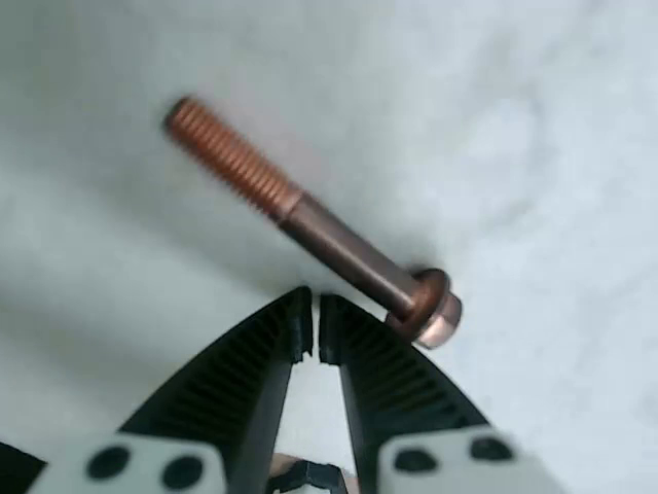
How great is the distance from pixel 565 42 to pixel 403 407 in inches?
3.35

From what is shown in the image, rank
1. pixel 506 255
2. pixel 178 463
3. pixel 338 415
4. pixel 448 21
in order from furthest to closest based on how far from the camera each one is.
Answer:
pixel 338 415 > pixel 506 255 > pixel 448 21 > pixel 178 463

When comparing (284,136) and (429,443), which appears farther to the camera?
(284,136)

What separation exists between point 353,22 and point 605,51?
5.6 centimetres

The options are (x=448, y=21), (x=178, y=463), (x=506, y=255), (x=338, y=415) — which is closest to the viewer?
(x=178, y=463)

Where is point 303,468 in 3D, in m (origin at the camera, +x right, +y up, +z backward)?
(-0.014, -0.089, -0.186)

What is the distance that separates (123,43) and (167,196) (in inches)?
1.49

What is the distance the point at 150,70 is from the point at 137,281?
0.211 ft

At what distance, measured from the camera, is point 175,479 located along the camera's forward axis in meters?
0.072

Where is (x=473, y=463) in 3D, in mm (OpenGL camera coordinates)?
(22, -35, -76)

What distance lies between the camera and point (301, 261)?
0.135 meters

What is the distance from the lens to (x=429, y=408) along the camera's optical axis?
9.1 cm

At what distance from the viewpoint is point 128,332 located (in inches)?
6.06

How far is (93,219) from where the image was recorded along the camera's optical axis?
13.1 cm

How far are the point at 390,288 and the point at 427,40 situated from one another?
62 mm

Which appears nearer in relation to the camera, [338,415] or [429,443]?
[429,443]

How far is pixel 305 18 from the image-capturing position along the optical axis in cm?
9.9

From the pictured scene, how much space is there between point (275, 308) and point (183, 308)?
0.132ft

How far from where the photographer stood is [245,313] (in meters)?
0.146

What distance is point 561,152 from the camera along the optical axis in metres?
0.115

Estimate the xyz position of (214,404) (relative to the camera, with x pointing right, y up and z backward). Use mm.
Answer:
(-24, -31, -91)

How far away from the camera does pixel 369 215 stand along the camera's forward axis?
0.413ft

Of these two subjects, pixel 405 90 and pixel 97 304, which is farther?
pixel 97 304
